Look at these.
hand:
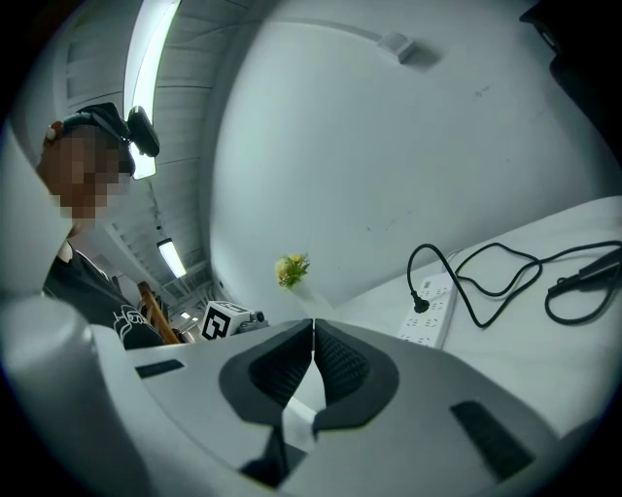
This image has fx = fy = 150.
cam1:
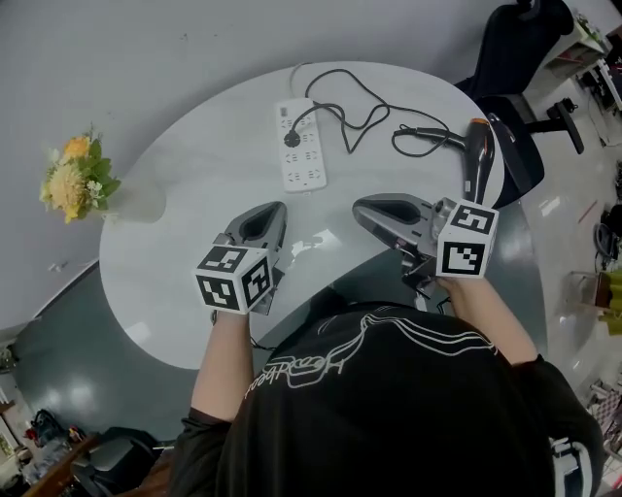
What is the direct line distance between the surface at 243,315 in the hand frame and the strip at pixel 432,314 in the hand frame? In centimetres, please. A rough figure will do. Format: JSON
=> {"answer_cm": 35}
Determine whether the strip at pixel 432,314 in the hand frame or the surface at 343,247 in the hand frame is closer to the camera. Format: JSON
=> {"answer": "strip at pixel 432,314 in the hand frame"}
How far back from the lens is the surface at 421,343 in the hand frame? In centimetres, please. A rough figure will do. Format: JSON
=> {"answer_cm": 20}
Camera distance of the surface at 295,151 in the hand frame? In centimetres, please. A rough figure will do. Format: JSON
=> {"answer_cm": 58}
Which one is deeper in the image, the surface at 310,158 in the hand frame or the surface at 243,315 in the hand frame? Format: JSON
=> {"answer": "surface at 310,158 in the hand frame"}
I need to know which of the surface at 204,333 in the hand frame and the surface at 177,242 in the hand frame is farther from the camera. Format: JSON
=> {"answer": "surface at 177,242 in the hand frame"}
